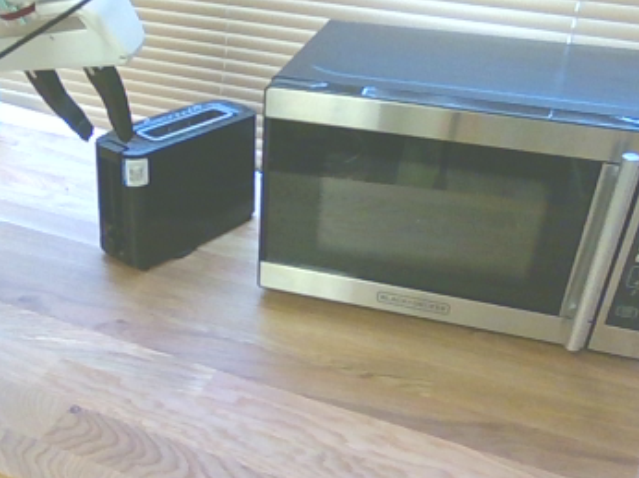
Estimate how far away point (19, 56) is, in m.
0.709
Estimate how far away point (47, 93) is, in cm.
74.7
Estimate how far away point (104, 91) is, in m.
0.701
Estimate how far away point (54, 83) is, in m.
0.742
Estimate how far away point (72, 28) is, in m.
0.643
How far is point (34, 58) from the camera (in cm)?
70.0
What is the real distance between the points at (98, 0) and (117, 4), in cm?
1.9
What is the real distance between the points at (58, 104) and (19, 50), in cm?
7.0
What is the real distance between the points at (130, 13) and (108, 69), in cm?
6.5
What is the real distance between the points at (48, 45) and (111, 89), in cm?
6.9
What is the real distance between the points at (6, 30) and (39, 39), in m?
0.042
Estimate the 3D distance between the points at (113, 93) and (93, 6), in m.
0.108
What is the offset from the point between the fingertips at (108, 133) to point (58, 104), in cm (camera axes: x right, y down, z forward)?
-4.9, -2.8, -1.7
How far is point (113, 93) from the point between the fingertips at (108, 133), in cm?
7.7
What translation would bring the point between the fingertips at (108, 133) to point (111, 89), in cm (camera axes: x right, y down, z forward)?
1.6, -3.1, -7.3
